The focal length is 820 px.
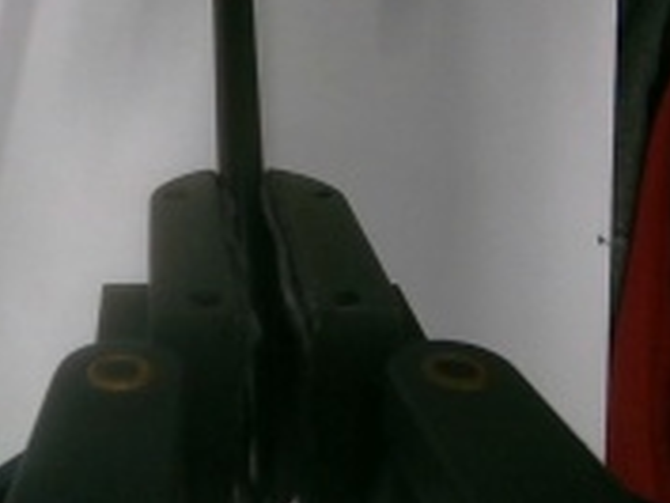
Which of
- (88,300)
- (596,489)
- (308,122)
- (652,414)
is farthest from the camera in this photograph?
(652,414)

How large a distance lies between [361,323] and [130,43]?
11.5cm

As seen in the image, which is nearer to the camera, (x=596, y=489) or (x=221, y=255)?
(x=596, y=489)

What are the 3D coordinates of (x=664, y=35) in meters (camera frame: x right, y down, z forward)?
(0.109, -0.074, 0.302)

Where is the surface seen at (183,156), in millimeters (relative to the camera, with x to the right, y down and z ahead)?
(-32, -20, 170)

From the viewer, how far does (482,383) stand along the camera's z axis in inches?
2.92

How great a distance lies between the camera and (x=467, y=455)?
0.215 feet

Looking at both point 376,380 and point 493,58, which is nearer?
point 376,380

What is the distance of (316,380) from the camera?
79 mm

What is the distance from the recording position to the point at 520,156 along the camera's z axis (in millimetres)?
196

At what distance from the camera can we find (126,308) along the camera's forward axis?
87mm

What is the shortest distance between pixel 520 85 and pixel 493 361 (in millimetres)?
136

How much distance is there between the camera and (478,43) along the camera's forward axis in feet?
0.66

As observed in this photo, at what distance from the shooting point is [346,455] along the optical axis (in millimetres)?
82

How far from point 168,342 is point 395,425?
0.02 meters

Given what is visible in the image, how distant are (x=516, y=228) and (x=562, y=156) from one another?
2.2 cm

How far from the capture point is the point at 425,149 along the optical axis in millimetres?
189

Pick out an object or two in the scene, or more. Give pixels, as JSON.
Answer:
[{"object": "thin dark pen", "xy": [232, 20]}]
